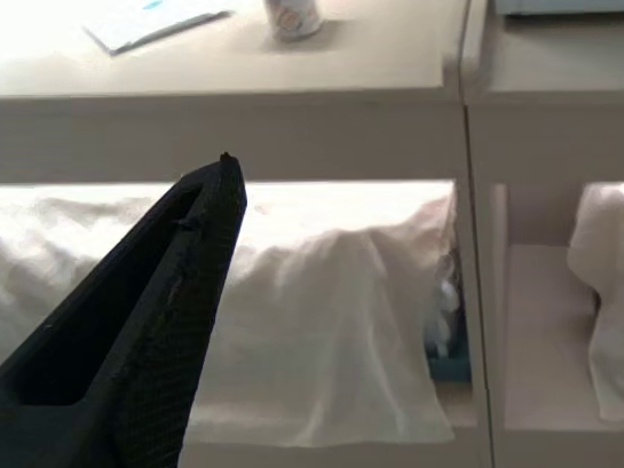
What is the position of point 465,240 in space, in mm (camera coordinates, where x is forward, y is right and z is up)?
(715, 149, -7)

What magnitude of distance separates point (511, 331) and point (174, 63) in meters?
0.57

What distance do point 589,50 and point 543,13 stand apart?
0.07 metres

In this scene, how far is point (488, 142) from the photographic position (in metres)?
0.62

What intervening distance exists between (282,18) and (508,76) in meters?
0.22

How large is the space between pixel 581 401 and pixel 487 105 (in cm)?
49.0

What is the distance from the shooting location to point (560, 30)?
63.2 centimetres

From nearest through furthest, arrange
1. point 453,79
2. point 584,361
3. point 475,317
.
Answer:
point 453,79
point 475,317
point 584,361

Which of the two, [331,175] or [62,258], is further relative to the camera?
[62,258]

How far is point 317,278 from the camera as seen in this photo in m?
0.93

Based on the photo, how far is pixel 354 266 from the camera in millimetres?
908

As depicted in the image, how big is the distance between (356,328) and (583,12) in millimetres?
471

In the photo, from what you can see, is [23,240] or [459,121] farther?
[23,240]

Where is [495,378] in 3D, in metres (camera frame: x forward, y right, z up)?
(0.848, 0.211, -0.168)

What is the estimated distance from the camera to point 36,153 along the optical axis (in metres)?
0.74

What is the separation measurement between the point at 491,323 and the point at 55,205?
2.055 feet

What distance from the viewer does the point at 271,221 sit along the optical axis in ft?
3.23

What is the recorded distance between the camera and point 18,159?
74.9cm

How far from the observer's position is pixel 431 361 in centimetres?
96.0

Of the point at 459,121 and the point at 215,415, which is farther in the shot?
the point at 215,415

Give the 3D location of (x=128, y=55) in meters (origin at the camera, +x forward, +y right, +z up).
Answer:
(0.732, -0.163, 0.164)

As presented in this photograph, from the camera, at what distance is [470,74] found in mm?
583

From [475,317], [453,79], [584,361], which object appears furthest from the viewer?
[584,361]
